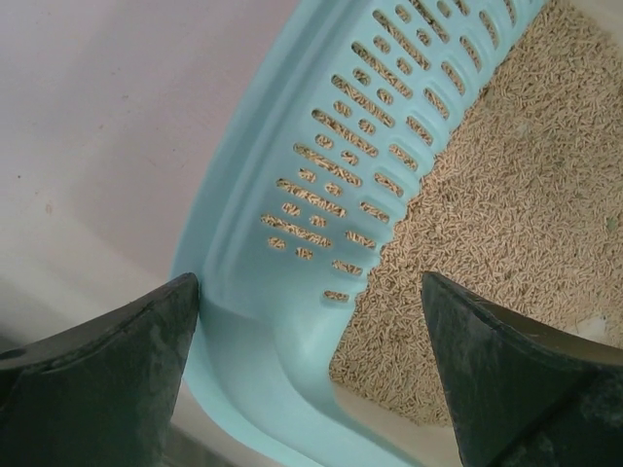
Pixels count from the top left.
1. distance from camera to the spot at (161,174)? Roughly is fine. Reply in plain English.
The distance between the lens and the spot at (161,174) is 23 centimeters.
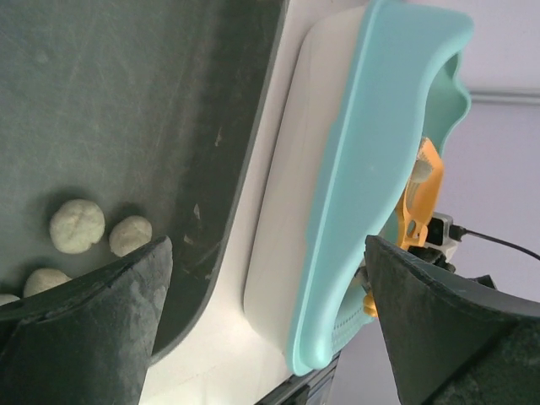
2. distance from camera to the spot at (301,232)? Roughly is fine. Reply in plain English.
The distance between the lens and the spot at (301,232) is 34 centimeters.
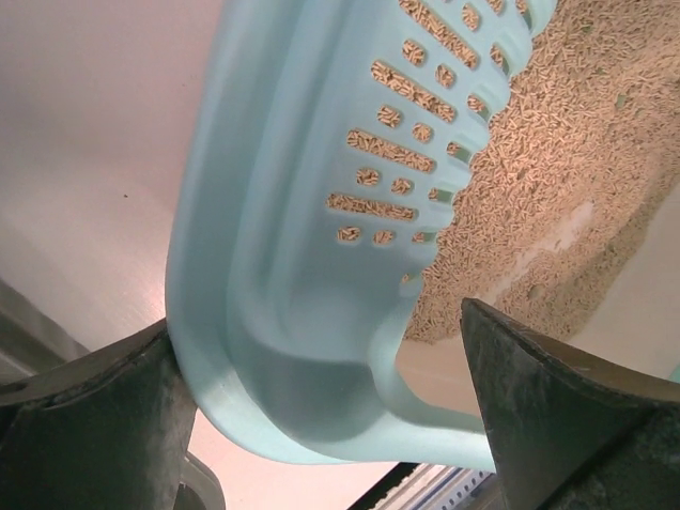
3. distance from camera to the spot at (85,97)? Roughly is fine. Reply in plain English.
The distance between the lens and the spot at (85,97) is 15 centimeters.
